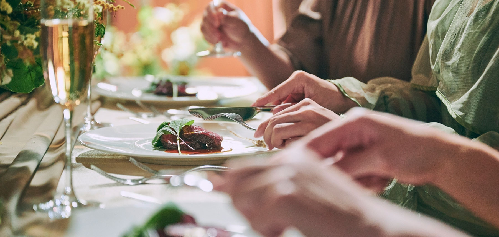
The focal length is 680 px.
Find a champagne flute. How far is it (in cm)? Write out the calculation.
Location: (89, 116)
Edges: (89, 130), (103, 9)
Size in pixels = √((103 - 89)² + (130 - 9)²) = 122 px
True size ≈ 17.9 cm
Depth = focal length · true size / size in pixels = 680 · 17.9 / 122 = 99.8 cm
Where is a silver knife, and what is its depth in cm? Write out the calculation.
Location: (237, 110)
Edges: (189, 112), (274, 105)
Size in pixels = √((274 - 189)² + (112 - 105)²) = 85 px
True size ≈ 11.4 cm
Depth = focal length · true size / size in pixels = 680 · 11.4 / 85 = 91.2 cm
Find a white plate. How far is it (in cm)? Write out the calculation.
Location: (148, 153)
Edges: (79, 141), (268, 150)
Size in pixels = √((268 - 79)² + (150 - 141)²) = 189 px
True size ≈ 23.8 cm
Depth = focal length · true size / size in pixels = 680 · 23.8 / 189 = 85.6 cm
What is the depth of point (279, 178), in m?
0.523
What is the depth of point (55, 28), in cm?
66.6
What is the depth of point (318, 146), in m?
0.603
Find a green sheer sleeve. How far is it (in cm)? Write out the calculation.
Location: (392, 97)
Edges: (328, 80), (440, 110)
Size in pixels = √((440 - 328)² + (110 - 80)²) = 116 px
True size ≈ 17.2 cm
Depth = focal length · true size / size in pixels = 680 · 17.2 / 116 = 100.8 cm
